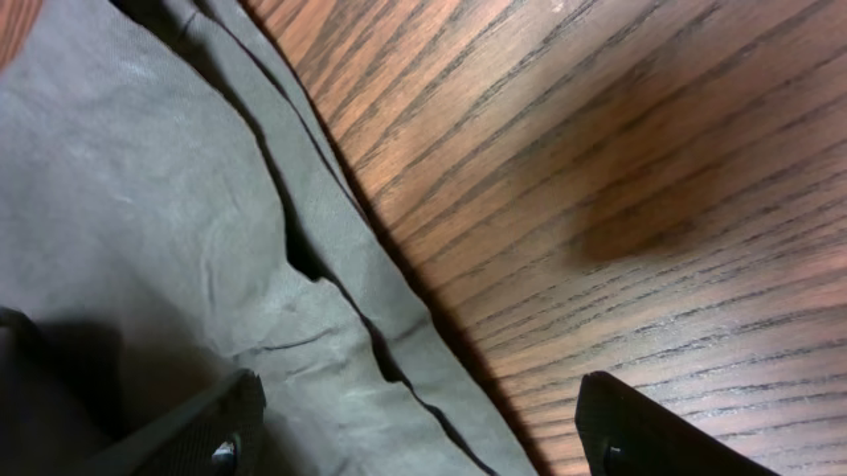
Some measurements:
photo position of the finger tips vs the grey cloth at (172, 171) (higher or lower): lower
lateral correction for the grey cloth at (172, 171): left
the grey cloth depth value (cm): 17
